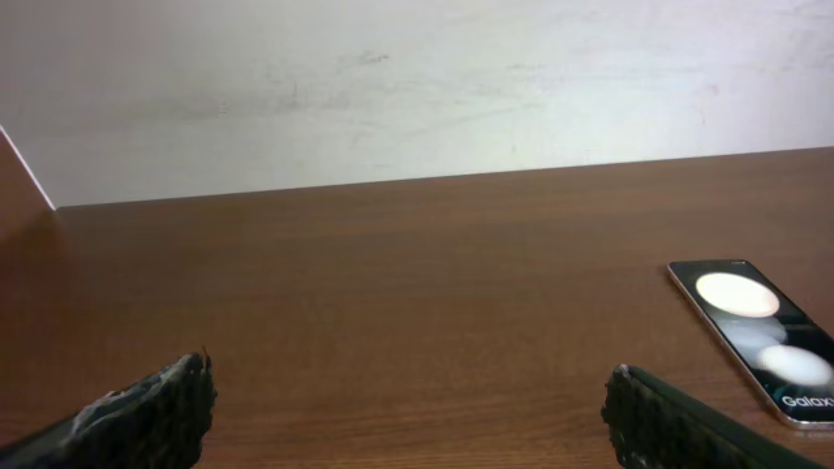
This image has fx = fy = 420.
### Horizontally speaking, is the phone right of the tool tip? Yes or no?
yes

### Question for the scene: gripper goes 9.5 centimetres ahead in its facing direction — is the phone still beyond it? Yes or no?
yes

